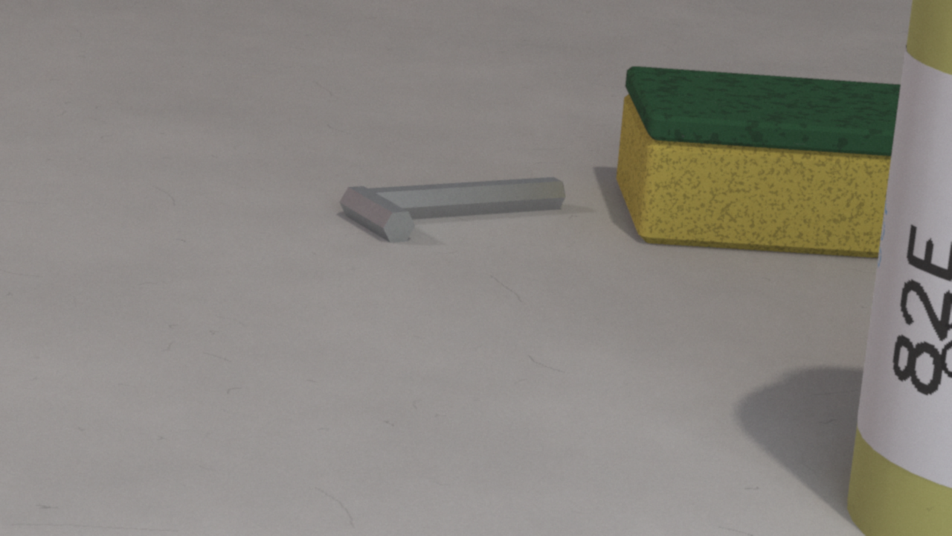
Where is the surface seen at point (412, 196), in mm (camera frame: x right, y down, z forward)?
(-15, -17, 574)

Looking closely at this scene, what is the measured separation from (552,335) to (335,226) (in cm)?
8.5

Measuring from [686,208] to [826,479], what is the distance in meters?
0.147

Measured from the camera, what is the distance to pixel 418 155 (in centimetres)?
63.8

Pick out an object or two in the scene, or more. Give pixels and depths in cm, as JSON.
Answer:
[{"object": "hex key", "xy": [445, 202], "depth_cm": 57.8}]

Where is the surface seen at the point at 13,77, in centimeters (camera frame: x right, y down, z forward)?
(-13.1, -5.4, 68.8)

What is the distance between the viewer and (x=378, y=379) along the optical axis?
0.464m

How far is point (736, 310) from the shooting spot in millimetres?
527

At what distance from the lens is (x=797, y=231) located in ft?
1.874

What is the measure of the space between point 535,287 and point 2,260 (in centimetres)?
11.4

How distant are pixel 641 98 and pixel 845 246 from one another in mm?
60

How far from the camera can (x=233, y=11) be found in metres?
0.810

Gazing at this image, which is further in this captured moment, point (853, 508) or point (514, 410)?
point (514, 410)

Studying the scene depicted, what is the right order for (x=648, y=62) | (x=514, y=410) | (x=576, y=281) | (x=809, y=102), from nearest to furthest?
(x=514, y=410), (x=576, y=281), (x=809, y=102), (x=648, y=62)

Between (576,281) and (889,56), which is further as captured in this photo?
(889,56)

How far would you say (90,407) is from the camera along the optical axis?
0.437 metres

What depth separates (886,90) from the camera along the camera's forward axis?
61.2 centimetres

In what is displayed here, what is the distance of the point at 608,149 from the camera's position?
66.2 centimetres
